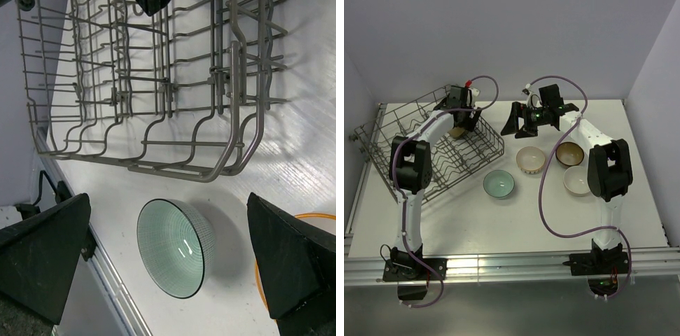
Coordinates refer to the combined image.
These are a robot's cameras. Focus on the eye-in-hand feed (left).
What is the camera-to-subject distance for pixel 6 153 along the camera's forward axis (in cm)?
78.6

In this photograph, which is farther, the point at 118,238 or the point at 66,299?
the point at 118,238

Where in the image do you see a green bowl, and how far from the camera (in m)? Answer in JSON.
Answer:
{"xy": [175, 245], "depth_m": 0.356}

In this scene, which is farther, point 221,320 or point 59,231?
point 221,320

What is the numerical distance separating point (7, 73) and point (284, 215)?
0.720m

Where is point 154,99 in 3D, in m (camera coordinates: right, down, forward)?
(-0.018, -0.094, 0.382)

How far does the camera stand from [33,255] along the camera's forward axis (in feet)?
0.309

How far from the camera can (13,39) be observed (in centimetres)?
60.0

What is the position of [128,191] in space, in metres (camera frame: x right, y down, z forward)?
(-0.064, 0.039, 0.462)

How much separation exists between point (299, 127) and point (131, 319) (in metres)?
0.448

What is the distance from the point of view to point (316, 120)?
0.229m

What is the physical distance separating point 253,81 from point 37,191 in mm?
760

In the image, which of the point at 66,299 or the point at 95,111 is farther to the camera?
the point at 95,111

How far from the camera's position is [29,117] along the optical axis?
2.459 ft

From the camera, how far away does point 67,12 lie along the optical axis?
1.794 ft

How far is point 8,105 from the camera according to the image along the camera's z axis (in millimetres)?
696

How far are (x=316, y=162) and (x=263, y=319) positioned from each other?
179 millimetres

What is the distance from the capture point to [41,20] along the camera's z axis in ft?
1.856
